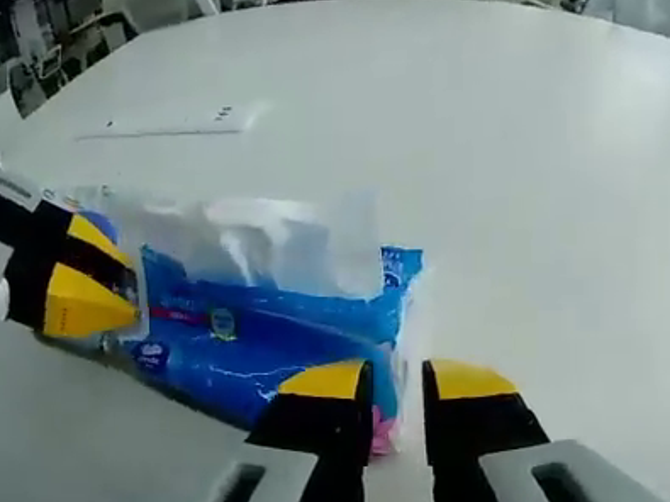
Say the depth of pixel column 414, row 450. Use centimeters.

Roughly 14.0 centimeters.

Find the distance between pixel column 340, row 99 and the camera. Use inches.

I'd say 12.4 inches.

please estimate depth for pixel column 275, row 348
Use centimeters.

14.3 centimeters from the camera.

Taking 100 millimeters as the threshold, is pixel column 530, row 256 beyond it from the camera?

yep

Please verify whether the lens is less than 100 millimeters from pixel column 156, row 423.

nope

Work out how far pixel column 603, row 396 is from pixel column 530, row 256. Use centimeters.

That's roughly 9.7 centimeters.

